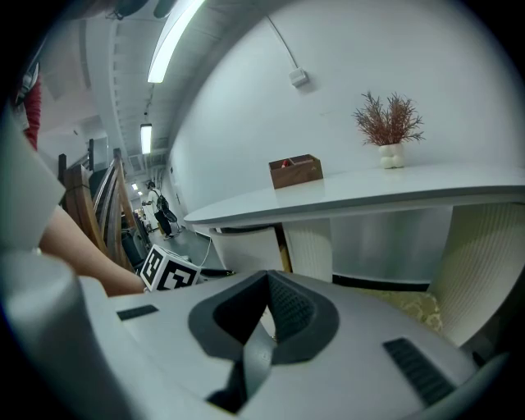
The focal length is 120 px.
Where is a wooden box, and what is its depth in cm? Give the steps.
Location: (295, 171)
Edges: (270, 176), (321, 165)
Span in pixels = sqrt((321 - 270)^2 + (176 - 165)^2) = 52 px
Actual span: about 19.9 cm
Depth = focal length * actual span / span in pixels = 120 * 19.9 / 52 = 45.9 cm
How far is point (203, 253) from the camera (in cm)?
176.7
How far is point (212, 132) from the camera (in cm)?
117.6
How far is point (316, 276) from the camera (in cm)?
33.6
